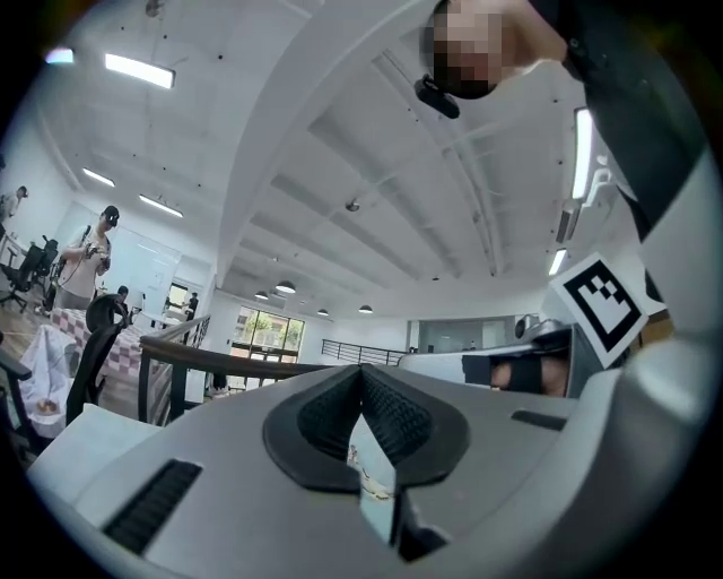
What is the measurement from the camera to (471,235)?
3304mm

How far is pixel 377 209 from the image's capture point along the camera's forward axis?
3.23m

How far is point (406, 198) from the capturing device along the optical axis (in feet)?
9.04

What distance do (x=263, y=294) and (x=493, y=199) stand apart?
695.1 cm

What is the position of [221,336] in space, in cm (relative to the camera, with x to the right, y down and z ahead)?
(-522.9, 196.1, 530.7)

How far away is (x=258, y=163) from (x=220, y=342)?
22.858ft

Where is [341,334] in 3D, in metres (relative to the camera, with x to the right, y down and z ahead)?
(-0.792, 2.187, 7.369)

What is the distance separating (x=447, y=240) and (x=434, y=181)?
66.79 inches

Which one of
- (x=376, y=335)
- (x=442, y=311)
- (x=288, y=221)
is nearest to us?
(x=288, y=221)

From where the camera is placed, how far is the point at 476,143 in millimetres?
1428

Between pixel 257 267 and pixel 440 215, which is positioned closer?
pixel 440 215

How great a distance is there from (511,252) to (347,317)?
6.42m

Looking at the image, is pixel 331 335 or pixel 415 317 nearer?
pixel 415 317

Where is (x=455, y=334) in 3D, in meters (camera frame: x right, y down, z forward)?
(3.335, 1.707, 5.327)

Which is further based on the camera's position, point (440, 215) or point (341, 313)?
point (341, 313)

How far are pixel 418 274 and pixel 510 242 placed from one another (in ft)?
10.08

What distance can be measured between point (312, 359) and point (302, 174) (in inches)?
274.51

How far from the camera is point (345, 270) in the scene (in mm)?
5895

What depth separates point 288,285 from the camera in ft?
13.07

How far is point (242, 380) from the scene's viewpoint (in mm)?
5692

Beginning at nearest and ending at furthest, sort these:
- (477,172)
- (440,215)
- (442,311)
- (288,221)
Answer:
1. (477,172)
2. (440,215)
3. (288,221)
4. (442,311)

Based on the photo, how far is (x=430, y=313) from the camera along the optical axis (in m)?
5.48

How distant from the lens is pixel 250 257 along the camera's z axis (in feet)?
17.02
